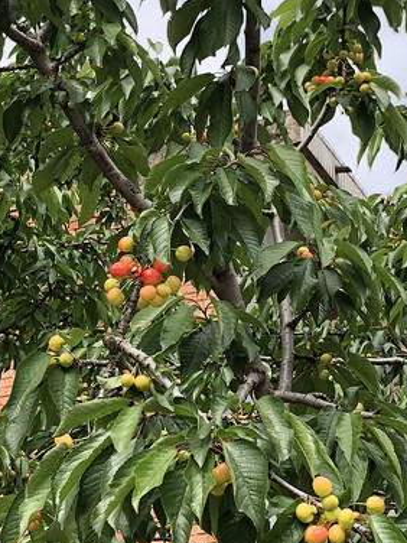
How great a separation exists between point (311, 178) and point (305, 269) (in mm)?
273

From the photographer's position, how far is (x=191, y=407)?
1.62 metres

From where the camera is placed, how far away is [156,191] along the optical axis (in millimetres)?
2160

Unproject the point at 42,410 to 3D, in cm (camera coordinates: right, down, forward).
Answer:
(-31, 27, 203)

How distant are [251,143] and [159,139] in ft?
1.47

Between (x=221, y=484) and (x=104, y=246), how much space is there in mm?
3583

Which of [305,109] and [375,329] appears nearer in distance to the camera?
[305,109]

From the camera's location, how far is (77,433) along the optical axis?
253 centimetres

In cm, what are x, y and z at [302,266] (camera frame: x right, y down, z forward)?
(19, -1, 205)

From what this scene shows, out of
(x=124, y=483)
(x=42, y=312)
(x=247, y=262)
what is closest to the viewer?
(x=124, y=483)

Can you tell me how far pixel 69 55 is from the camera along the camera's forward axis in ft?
8.87

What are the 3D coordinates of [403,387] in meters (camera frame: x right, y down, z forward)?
(0.64, 0.37, 3.38)

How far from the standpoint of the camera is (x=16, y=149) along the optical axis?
4.88m

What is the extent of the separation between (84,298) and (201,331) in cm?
286

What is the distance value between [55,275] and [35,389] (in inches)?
109

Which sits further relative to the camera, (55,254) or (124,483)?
(55,254)

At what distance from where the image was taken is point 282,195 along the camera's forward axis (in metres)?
2.01

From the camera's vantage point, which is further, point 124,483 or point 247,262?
point 247,262

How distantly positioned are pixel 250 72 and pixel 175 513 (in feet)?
3.60

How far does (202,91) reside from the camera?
7.67 ft

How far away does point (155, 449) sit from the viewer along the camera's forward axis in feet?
4.92

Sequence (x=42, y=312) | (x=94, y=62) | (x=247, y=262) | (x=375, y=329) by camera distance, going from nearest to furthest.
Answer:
(x=247, y=262) < (x=94, y=62) < (x=375, y=329) < (x=42, y=312)

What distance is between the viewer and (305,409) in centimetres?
228
